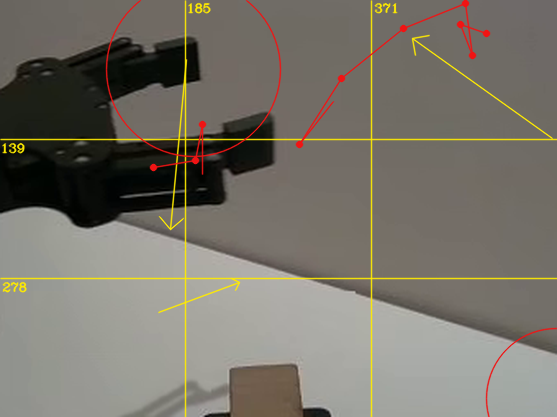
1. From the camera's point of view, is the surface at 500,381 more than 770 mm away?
No.
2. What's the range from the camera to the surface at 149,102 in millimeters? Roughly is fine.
588 mm.
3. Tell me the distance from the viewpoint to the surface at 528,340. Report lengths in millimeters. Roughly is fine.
458 mm.
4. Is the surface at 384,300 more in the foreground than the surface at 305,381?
No.
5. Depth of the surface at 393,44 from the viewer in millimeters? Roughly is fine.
433 mm.
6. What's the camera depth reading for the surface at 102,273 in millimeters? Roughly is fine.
570 mm.
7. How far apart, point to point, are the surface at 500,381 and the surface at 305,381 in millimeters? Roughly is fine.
126 mm.
